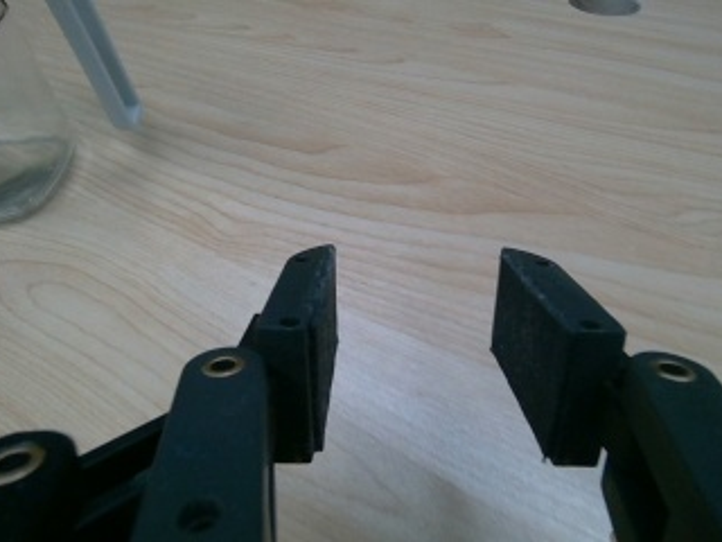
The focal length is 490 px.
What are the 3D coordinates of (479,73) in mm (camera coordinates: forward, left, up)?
(290, -71, 118)

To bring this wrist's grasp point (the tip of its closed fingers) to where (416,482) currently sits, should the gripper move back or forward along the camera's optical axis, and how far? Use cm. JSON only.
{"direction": "forward", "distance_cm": 2.3}

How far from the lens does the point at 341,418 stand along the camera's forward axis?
0.487 feet

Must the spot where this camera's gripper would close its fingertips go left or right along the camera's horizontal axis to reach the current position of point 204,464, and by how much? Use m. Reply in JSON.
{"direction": "left", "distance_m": 0.029}

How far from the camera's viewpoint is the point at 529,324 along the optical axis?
8.7 cm

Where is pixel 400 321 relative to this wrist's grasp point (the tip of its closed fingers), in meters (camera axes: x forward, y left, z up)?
(0.060, -0.002, -0.011)

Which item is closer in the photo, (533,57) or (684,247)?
(684,247)

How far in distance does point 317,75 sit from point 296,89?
19 millimetres

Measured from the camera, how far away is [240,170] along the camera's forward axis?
233 millimetres

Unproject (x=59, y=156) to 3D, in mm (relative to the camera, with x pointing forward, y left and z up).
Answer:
(239, 145, 55)

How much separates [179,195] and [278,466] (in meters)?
0.134

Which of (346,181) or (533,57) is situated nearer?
(346,181)

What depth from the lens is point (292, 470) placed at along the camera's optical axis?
13.9 centimetres

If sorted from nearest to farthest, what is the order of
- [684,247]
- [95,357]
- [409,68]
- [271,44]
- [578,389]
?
[578,389]
[95,357]
[684,247]
[409,68]
[271,44]

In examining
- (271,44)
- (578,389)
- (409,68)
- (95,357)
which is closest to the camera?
(578,389)

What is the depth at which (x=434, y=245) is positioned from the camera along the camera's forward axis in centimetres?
19.6

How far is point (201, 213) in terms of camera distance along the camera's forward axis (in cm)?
21.3

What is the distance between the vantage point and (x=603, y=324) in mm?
73

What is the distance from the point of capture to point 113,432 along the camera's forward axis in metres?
0.149

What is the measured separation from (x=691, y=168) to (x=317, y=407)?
0.743 feet

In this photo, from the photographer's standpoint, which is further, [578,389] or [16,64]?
[16,64]

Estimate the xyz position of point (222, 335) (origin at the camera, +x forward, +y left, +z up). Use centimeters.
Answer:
(17.1, 4.8, -2.2)

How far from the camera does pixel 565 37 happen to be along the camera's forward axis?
320 mm

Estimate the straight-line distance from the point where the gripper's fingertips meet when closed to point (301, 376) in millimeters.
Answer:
43

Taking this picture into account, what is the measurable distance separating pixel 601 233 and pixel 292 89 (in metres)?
0.185

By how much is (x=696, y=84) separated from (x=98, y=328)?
0.328 m

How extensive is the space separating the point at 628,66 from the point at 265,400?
0.319 m
